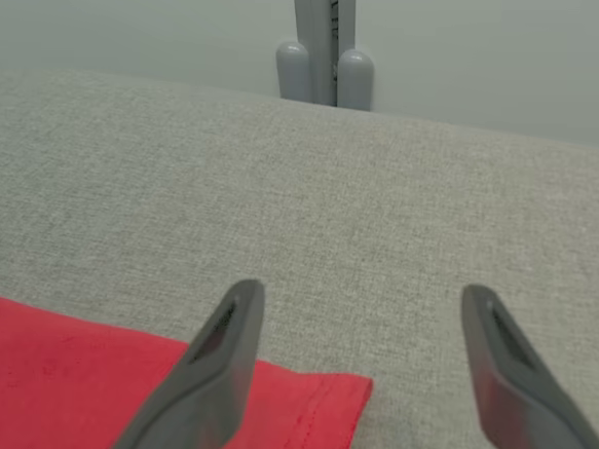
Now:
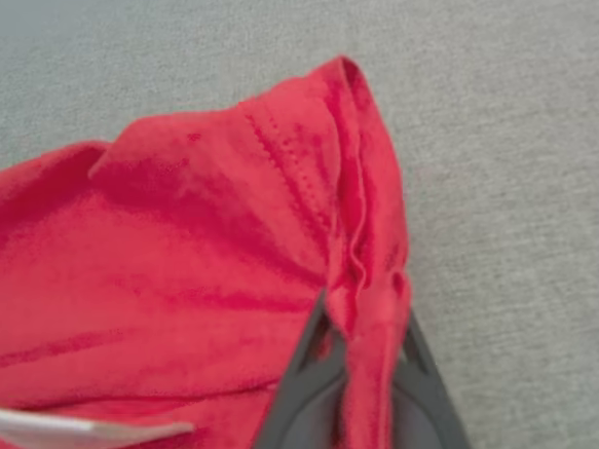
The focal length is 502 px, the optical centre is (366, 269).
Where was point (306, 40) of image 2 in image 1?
hidden
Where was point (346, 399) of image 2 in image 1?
moved
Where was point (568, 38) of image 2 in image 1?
out of view
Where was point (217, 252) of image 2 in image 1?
out of view
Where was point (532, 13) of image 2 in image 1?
out of view
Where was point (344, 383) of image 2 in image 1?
moved
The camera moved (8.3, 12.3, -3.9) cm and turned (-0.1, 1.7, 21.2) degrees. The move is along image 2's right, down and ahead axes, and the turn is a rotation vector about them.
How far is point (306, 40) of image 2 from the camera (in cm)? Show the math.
Same point in image 1: hidden, so can't triangulate
Depth ≈ 21.1 cm
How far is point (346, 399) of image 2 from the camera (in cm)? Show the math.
Same point in image 1: it moved, so can't triangulate
Depth ≈ 8.2 cm
